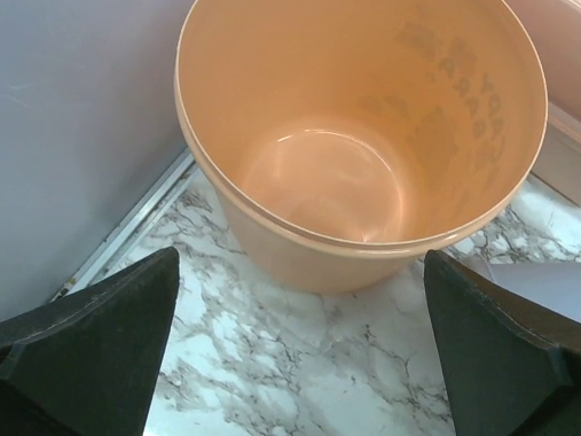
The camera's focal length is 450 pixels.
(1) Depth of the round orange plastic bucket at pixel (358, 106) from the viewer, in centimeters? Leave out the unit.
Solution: 48.0
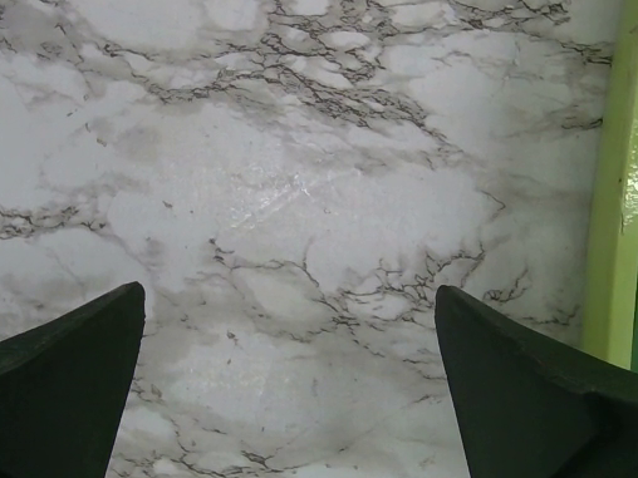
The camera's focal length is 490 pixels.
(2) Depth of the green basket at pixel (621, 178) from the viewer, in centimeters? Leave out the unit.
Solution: 18.4
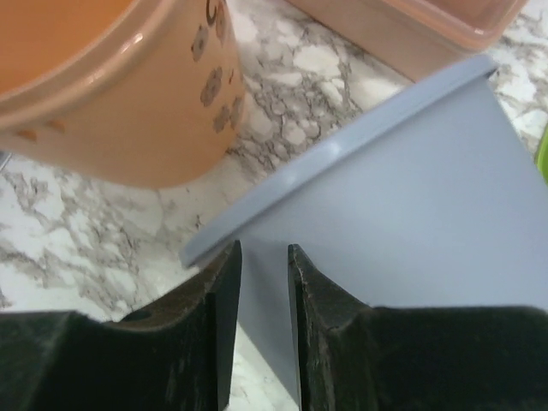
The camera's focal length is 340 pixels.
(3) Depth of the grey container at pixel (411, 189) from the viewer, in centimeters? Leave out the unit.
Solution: 15.1
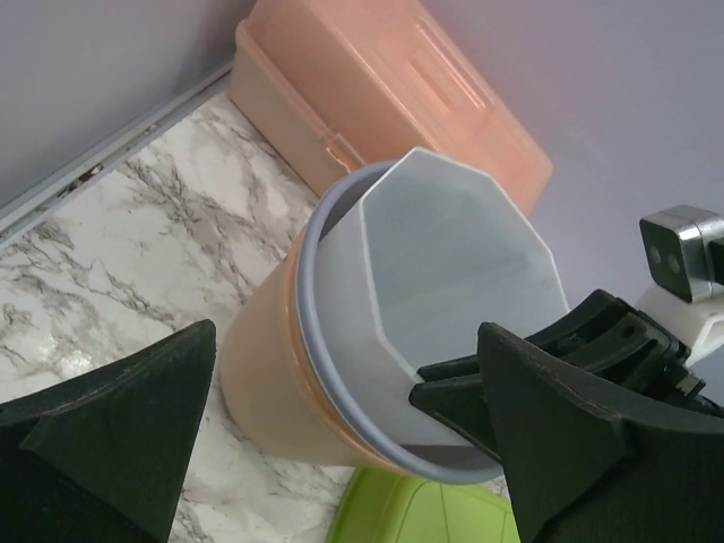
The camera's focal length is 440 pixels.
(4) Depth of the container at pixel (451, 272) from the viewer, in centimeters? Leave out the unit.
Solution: 42.8
